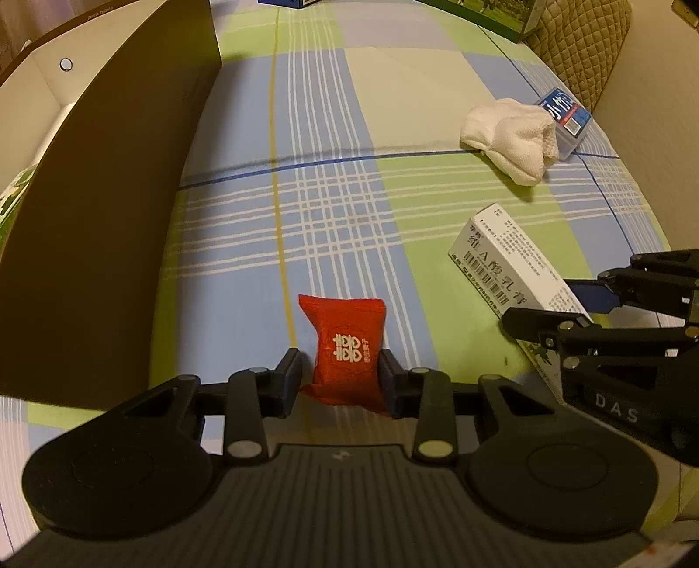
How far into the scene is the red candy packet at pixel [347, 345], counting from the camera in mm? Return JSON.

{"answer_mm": 143}

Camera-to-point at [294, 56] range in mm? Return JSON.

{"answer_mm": 282}

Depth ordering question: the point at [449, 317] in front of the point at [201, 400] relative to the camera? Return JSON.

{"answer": false}

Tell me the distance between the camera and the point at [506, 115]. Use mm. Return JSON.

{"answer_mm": 207}

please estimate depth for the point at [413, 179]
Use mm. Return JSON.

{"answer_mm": 221}

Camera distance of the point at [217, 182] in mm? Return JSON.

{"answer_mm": 215}

